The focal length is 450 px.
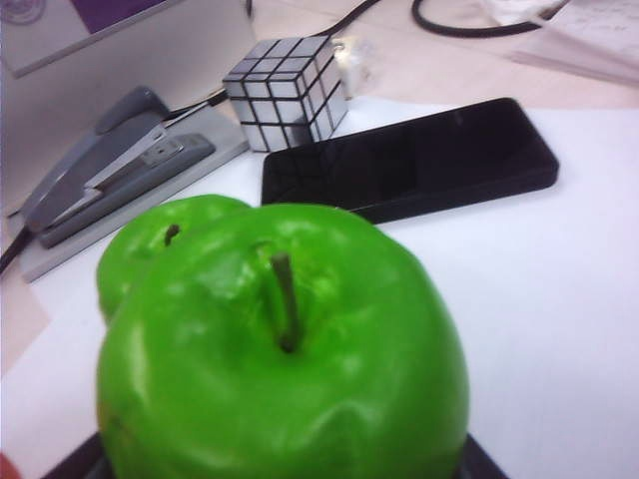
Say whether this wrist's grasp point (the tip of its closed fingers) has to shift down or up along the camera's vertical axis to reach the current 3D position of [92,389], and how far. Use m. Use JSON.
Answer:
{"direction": "down", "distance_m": 0.036}

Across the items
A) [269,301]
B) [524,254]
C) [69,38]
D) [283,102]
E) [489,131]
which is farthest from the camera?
[69,38]

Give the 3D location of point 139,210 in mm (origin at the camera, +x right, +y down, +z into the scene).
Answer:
(-133, -22, 320)

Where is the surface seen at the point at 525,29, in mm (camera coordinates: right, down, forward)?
(157, -168, 362)

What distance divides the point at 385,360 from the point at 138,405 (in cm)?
4.0

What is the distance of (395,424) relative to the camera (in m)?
0.072

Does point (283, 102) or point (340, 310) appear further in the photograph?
point (283, 102)

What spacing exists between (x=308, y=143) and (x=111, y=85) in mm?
178

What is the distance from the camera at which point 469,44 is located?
0.371 metres

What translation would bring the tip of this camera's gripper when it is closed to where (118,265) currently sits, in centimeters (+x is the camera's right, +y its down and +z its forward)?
(-7.1, -2.8, 7.8)

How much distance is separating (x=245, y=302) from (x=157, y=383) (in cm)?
2.1

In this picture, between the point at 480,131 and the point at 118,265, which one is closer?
the point at 118,265

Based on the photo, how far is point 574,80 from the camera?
0.303m

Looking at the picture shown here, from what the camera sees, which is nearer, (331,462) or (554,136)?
(331,462)

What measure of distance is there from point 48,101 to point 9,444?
0.812 ft

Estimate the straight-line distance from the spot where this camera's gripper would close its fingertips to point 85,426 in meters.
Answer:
0.163

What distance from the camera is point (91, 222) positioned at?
1.035 feet

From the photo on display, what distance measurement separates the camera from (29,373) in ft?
0.794

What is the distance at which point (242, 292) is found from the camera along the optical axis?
8.6 cm

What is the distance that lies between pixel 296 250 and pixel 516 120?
0.738ft

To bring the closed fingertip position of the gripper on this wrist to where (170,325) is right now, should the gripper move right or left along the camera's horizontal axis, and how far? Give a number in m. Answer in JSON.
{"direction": "left", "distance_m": 0.018}

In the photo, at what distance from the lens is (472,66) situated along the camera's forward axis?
13.63 inches

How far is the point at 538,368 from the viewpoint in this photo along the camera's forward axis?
0.180 metres

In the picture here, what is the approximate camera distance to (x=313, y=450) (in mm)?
67

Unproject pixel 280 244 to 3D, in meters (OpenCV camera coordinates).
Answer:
(-0.010, 0.001, 0.094)

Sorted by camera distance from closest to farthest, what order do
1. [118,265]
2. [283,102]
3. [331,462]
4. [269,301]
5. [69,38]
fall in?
[331,462]
[269,301]
[118,265]
[283,102]
[69,38]

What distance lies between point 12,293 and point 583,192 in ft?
1.130
